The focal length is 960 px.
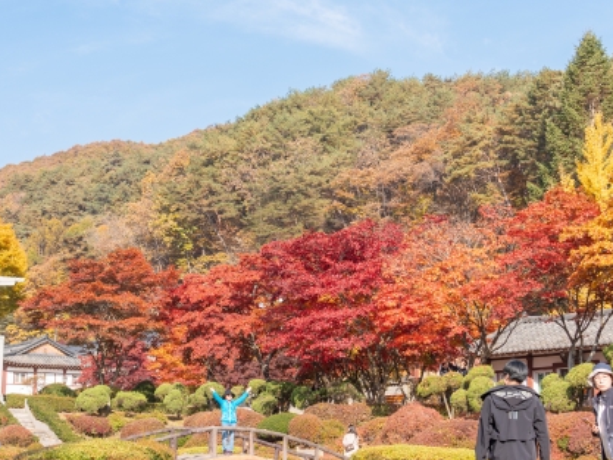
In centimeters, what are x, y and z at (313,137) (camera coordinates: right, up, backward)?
(41, 535, -5592)

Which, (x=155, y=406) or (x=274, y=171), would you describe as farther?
(x=274, y=171)

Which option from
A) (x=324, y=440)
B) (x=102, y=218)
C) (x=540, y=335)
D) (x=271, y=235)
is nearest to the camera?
(x=324, y=440)

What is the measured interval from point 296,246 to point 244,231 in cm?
2412

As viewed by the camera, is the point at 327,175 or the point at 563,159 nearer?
the point at 563,159

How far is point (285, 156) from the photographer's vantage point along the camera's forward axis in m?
54.0

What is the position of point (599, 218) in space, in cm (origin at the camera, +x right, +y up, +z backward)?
(697, 27, -2311)

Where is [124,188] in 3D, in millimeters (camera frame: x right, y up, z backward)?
(-13633, 3064, -71794)

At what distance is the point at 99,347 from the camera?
36.4m

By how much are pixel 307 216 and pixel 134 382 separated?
56.7ft

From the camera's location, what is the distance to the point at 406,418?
22.1 m

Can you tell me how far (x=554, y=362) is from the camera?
32656 millimetres

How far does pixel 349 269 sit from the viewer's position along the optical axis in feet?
86.0

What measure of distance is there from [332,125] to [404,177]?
34.7 ft

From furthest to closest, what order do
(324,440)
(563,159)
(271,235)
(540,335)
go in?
(271,235) > (563,159) > (540,335) > (324,440)

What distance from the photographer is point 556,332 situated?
1296 inches

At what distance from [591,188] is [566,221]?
1324cm

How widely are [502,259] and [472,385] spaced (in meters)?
3.33

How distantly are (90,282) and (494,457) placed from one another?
28574mm

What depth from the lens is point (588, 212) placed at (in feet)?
78.5

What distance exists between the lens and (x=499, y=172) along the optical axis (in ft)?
151

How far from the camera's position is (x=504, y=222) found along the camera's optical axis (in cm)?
2657

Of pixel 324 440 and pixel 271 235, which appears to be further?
pixel 271 235
